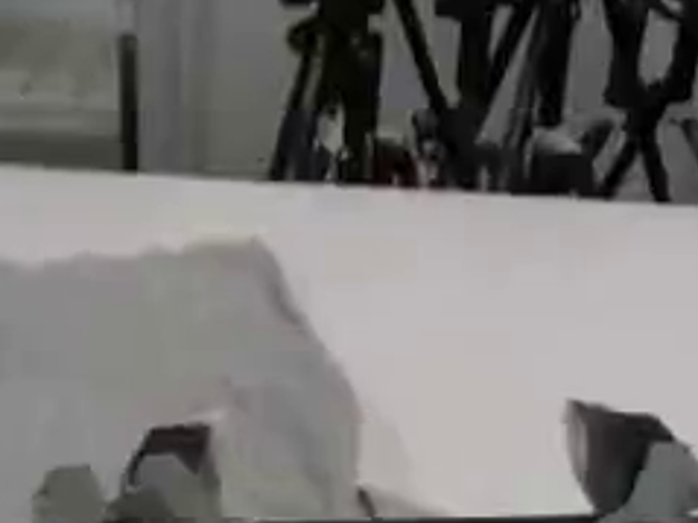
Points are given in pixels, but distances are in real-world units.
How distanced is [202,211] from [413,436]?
10.44 inches

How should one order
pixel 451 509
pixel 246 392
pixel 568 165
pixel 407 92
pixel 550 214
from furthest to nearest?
pixel 407 92
pixel 568 165
pixel 550 214
pixel 246 392
pixel 451 509

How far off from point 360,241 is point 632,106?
836 millimetres

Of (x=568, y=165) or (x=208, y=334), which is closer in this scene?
(x=208, y=334)

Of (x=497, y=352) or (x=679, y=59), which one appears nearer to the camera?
(x=497, y=352)

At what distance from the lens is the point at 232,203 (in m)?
0.65

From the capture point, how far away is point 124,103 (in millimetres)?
946

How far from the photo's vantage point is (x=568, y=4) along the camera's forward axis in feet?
3.91

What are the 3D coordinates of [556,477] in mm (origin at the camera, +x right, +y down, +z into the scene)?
(87, 90, 404)

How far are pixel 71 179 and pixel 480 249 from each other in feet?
0.94

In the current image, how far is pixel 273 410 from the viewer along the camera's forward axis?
1.432ft

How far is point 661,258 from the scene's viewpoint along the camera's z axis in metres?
0.61

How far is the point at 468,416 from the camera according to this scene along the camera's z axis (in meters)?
0.44

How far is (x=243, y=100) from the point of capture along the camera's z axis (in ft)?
5.24

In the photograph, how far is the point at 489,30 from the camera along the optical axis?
3.847ft

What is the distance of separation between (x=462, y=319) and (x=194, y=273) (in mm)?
154

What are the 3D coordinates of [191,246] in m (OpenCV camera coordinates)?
(-0.094, -0.009, 0.584)

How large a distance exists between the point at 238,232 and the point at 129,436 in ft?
0.71

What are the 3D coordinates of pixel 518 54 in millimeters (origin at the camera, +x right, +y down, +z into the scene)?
(218, -266, 1227)

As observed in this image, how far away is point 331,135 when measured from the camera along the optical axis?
1.17 metres

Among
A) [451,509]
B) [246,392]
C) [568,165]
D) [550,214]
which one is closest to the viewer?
[451,509]

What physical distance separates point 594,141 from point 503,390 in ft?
3.06

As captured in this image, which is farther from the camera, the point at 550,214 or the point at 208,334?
the point at 550,214
